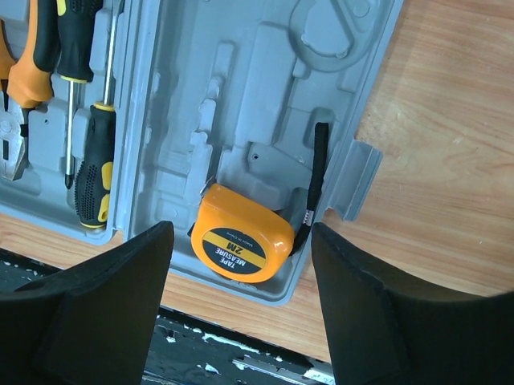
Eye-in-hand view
Is the gripper to the left or right of the black-and-yellow screwdriver seen at [95, 172] in the image? Answer: right
how far and which way, in camera directions (left/right, up/down, forward/back), is the tape measure seen at [242, 238] from the tool case seen at [227, 83]? Measure in mm. Answer: right: 9 / down: 91 / back: 1
Relative to the black-and-yellow screwdriver seen at [95, 172], is the tool case seen at [227, 83] up or down in the image? Answer: up
